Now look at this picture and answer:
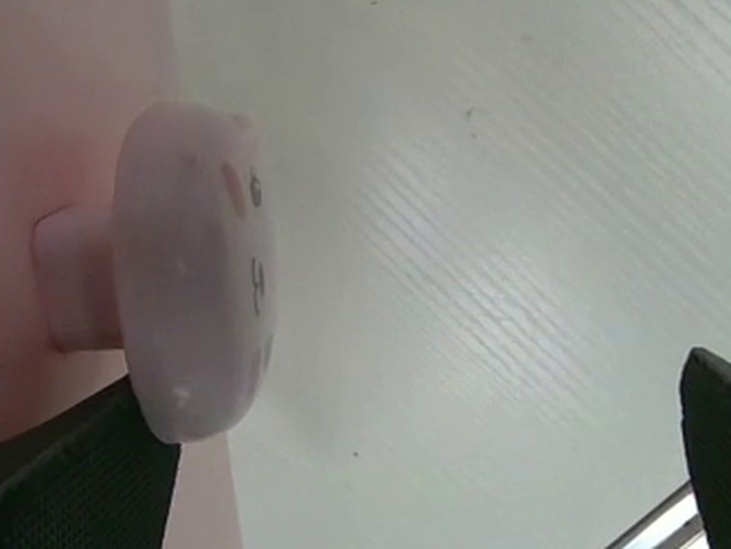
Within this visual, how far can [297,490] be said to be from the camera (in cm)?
36.2

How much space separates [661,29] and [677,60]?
1.2 centimetres

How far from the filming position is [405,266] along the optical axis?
0.323 m

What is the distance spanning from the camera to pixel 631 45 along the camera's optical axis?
28.5 centimetres

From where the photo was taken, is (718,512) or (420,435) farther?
(420,435)

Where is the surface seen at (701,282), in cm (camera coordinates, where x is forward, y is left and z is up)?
(31.0, -12.5, -0.3)

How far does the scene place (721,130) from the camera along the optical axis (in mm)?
290

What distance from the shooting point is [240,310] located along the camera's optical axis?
0.127 m

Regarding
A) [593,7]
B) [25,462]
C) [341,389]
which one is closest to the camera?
[25,462]

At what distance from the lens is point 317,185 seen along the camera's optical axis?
12.47 inches

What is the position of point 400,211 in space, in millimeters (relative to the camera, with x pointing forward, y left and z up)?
(316, -13, 23)

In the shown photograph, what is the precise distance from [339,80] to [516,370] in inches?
5.06

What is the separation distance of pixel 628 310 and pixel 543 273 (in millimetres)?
36

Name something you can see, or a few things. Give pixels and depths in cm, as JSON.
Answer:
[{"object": "white bunny-shaped knob", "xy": [196, 271], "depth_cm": 11.9}]

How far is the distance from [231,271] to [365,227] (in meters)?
0.197

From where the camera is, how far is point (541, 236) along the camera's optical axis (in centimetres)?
31.2

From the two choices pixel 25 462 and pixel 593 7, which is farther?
pixel 593 7

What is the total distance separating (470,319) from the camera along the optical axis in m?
0.327
